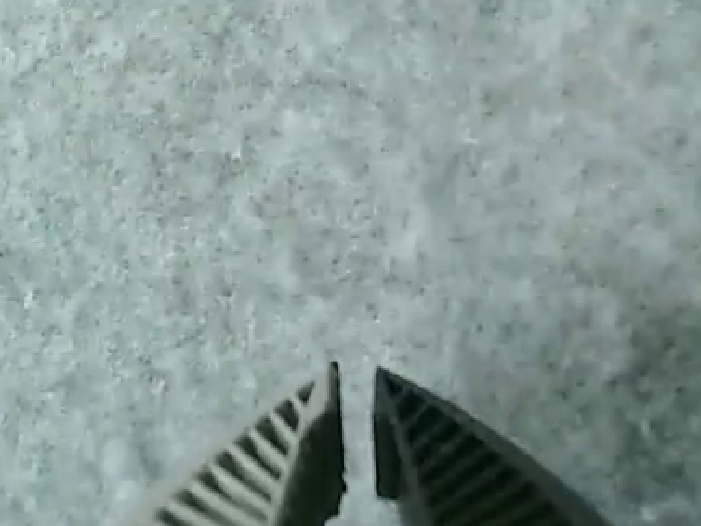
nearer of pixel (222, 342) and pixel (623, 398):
pixel (623, 398)
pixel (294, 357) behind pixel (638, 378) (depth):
0.025 metres
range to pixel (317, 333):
0.164 metres
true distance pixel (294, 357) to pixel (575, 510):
0.082 metres
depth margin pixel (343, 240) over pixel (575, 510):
0.075 metres
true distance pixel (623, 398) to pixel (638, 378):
0.004 metres
